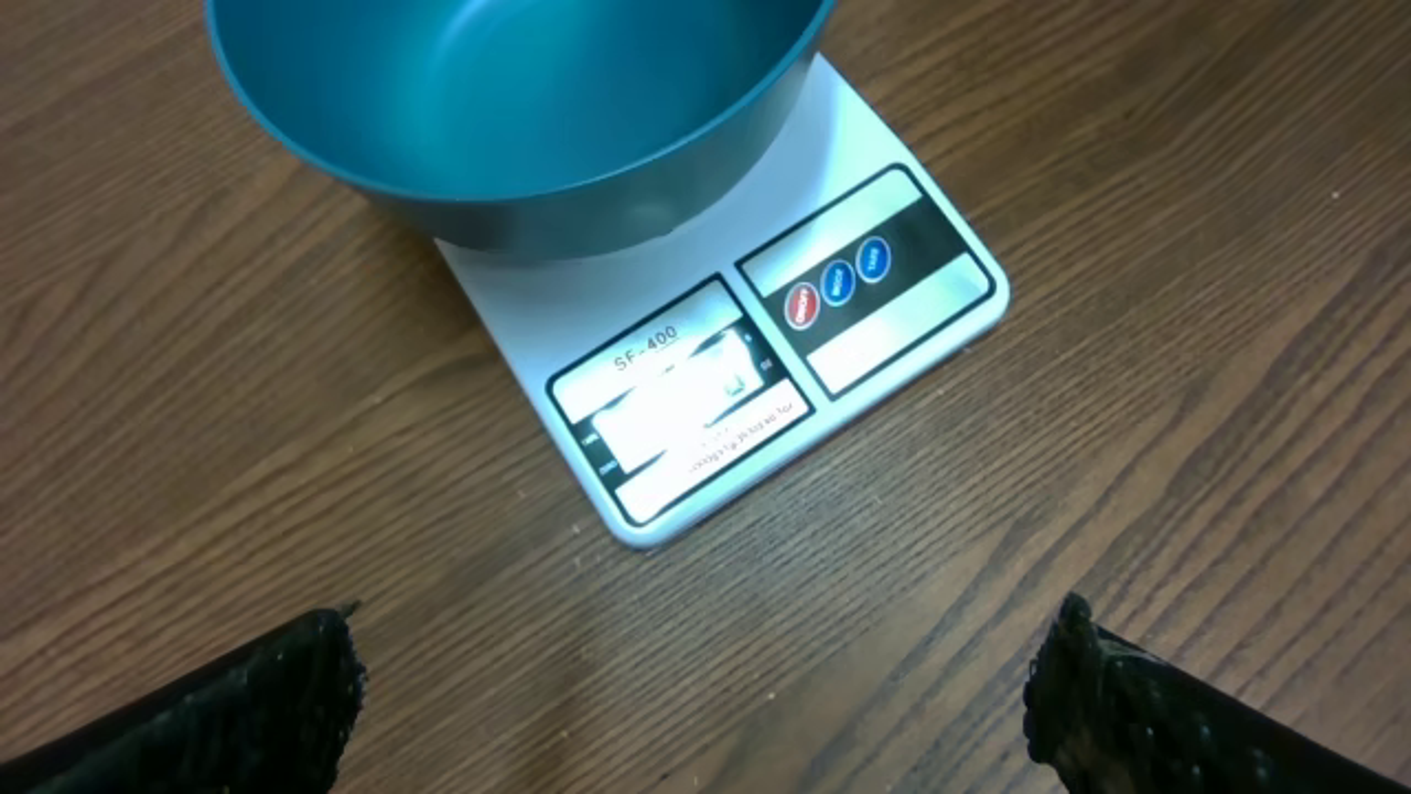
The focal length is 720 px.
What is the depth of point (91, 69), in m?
0.313
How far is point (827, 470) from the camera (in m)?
0.235
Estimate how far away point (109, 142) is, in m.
0.299
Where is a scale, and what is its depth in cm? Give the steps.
Position in the image: (702, 345)
Edges: (534, 404), (919, 163)
Size in the image = sqrt((919 - 534)^2 + (404 - 163)^2) = 454 px
Actual size ≈ 15.2 cm
Depth = focal length * actual size / size in the image = 720 * 15.2 / 454 = 24.1 cm
